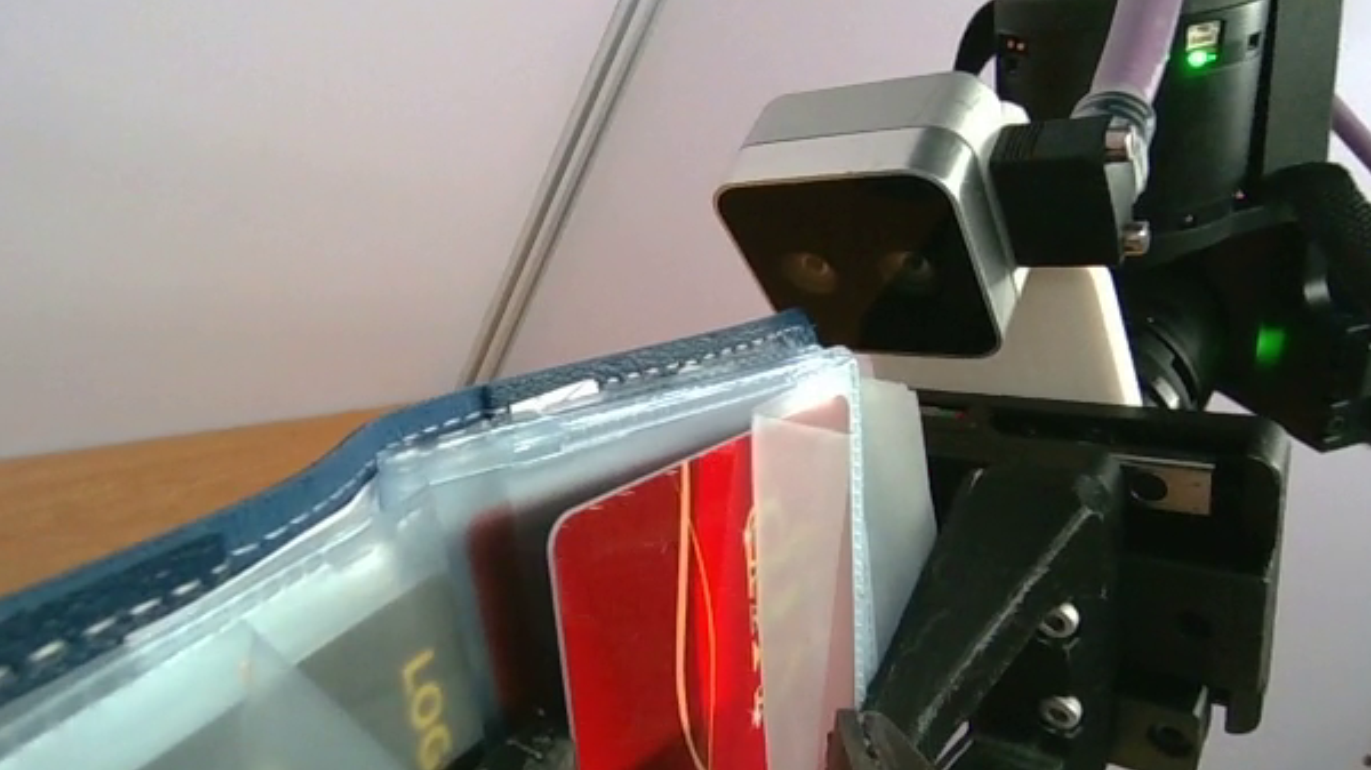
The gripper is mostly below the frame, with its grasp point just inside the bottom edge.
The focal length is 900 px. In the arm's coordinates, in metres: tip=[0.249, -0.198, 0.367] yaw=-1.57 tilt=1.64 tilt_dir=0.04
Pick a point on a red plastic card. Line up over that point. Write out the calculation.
Red plastic card: at (666, 702)
Spot straight below the gripper: (707, 760)
Gap right in the image ~ -0.007 m
Gap up in the image ~ -0.002 m
Image right, in the arm's axes = (cos(yaw), sin(yaw)) = (cos(-1.57), sin(-1.57)) = (0.001, -1.000)
Image up, in the arm's axes = (-sin(yaw), cos(yaw)) = (1.000, 0.001)
Move = gap right * image right + gap up * image up = -0.007 * (0.001, -1.000) + (-0.002) * (1.000, 0.001) = (-0.002, 0.007) m
Goal = tip + move = (0.249, -0.198) + (-0.002, 0.007) = (0.247, -0.191) m
Length of the move = sqrt((-0.002)**2 + 0.007**2) = 0.007 m
Lined up to begin with (within 0.02 m)? 0.007 < 0.02, so yes
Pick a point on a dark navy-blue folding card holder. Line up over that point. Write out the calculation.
Dark navy-blue folding card holder: at (209, 570)
Spot straight below the gripper: (707, 760)
Gap right in the image ~ -0.046 m
Gap up in the image ~ -0.024 m (as if seen from straight overhead; perspective puts the point's pixel above the landing spot)
Image right, in the arm's axes = (cos(yaw), sin(yaw)) = (cos(-1.57), sin(-1.57)) = (0.001, -1.000)
Image up, in the arm's axes = (-sin(yaw), cos(yaw)) = (1.000, 0.001)
Move = gap right * image right + gap up * image up = -0.046 * (0.001, -1.000) + (-0.024) * (1.000, 0.001) = (-0.024, 0.046) m
Goal = tip + move = (0.249, -0.198) + (-0.024, 0.046) = (0.225, -0.152) m
Length of the move = sqrt((-0.024)**2 + 0.046**2) = 0.052 m
Lined up to begin with (within 0.02 m)? 0.052 >= 0.02, so no
